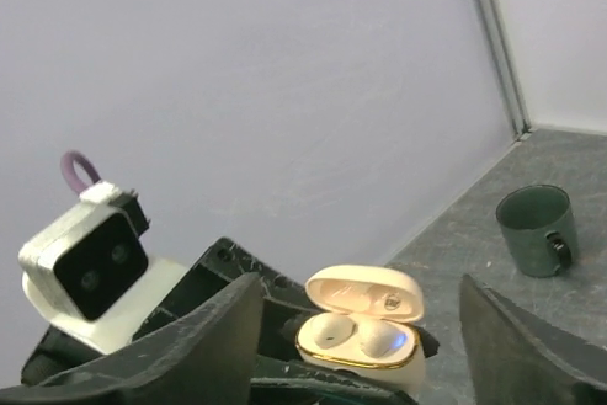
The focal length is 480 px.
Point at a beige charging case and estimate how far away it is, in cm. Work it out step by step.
Position in the image: (360, 292)
Opposite edges: (357, 374), (375, 266)
Apparent span = sqrt((375 - 357)**2 + (374 - 266)**2) = 109 px
True span ~ 4.4 cm
Depth = focal length * true span / apparent span = 480 * 4.4 / 109 = 19.4 cm
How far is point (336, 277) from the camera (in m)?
0.201
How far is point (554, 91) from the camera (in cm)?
86.1
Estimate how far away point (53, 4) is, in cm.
51.0
